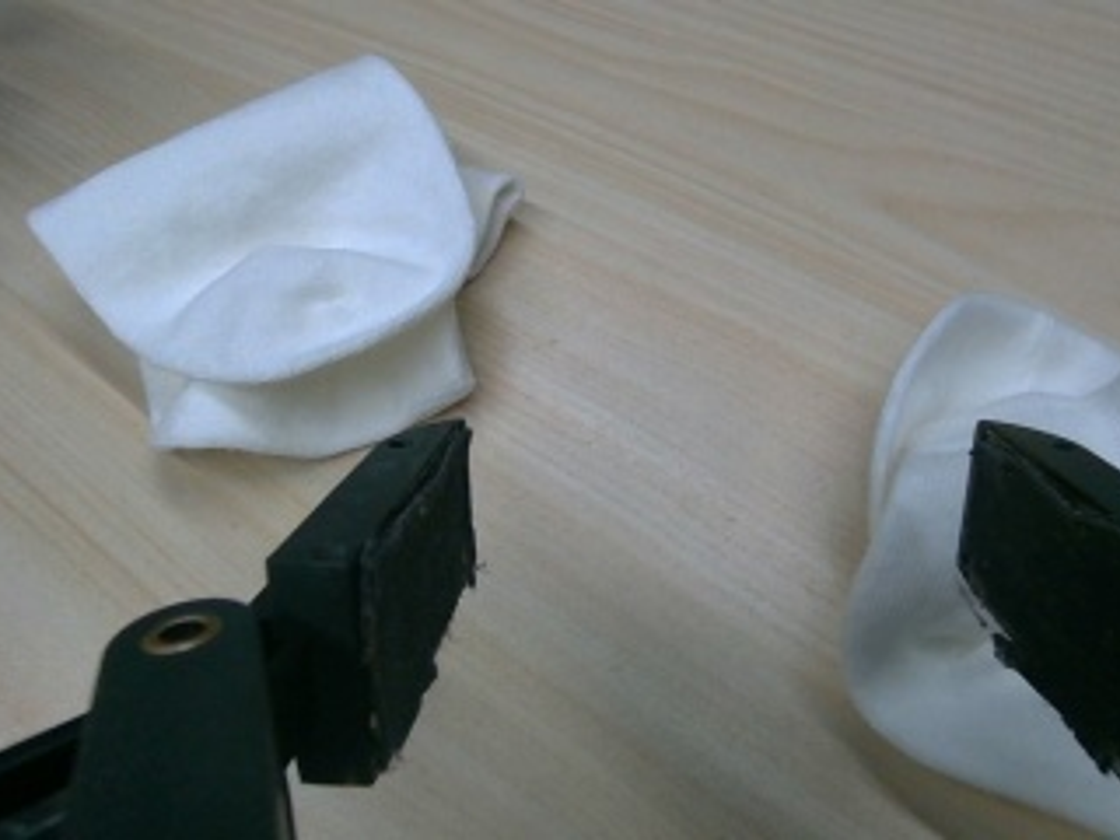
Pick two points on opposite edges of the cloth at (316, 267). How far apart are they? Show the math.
Physical span ≈ 8.4 cm
Endpoints: (140, 356), (503, 175)
Span in the image = √((503 − 140)² + (356 − 175)²) = 406 px
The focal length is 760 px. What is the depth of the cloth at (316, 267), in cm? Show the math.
Depth = focal length × physical span / span in the image = 760 × 8.4 / 406 = 15.7 cm
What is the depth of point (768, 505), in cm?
14.1
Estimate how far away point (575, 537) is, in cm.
13.9
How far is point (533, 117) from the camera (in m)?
0.21
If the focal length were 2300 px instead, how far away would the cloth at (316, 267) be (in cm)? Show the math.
Depth = focal length × physical span / span in the image = 2300 × 8.4 / 406 = 47.6 cm
